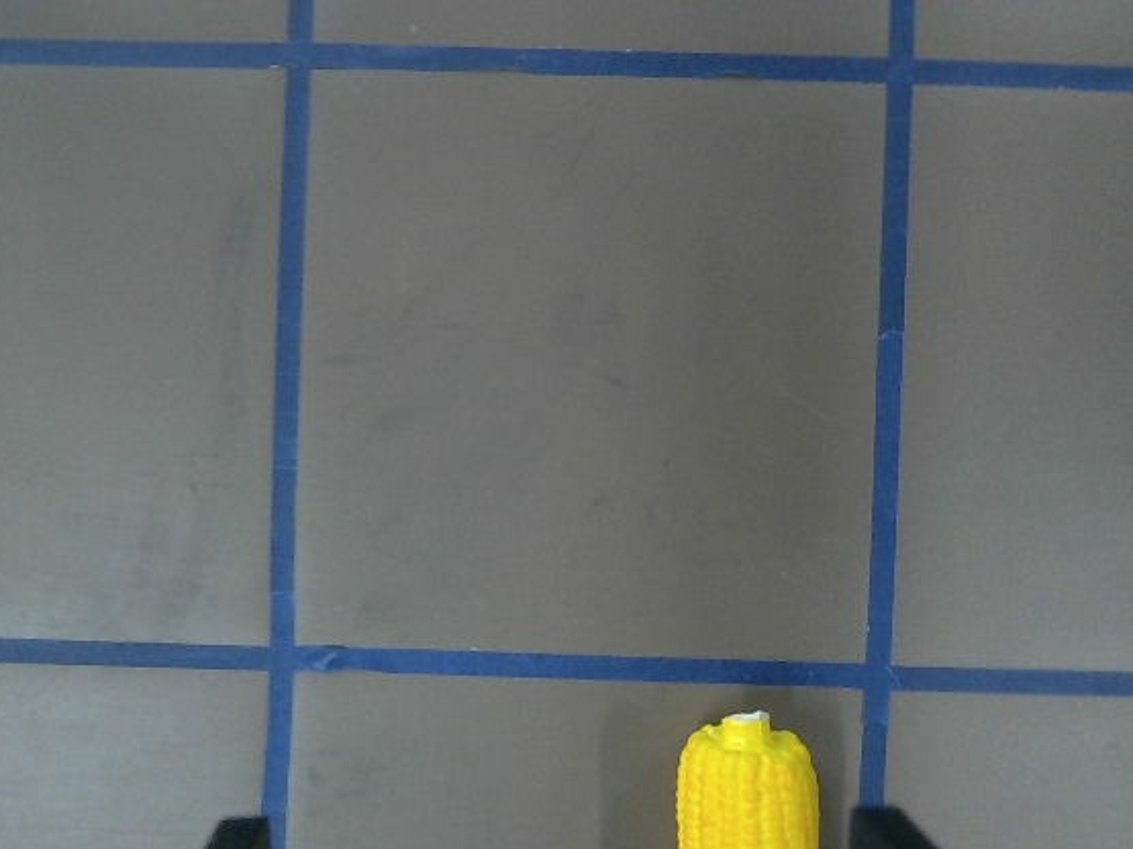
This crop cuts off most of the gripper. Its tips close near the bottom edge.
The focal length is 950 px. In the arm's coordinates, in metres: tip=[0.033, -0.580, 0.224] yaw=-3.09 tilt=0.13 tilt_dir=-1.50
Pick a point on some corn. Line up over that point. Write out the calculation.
Corn: at (750, 796)
Going straight down, the gripper lands at: (521, 653)
Error right in the picture ≈ 0.078 m
Error up in the picture ≈ -0.045 m
Picture right, in the arm's axes = (cos(yaw), sin(yaw)) = (cos(-3.09), sin(-3.09)) = (-0.999, -0.052)
Picture up, in the arm's axes = (-sin(yaw), cos(yaw)) = (0.052, -0.999)
Move = error right × picture right + error up × picture up = 0.078 × (-0.999, -0.052) + (-0.045) × (0.052, -0.999) = (-0.080, 0.041) m
Goal = tip + move = (0.033, -0.580) + (-0.080, 0.041) = (-0.047, -0.539) m
Distance to move = √((-0.080)² + 0.041²) = 0.090 m
Lined up before moving (within 0.02 m)? 0.090 ≥ 0.02, so no
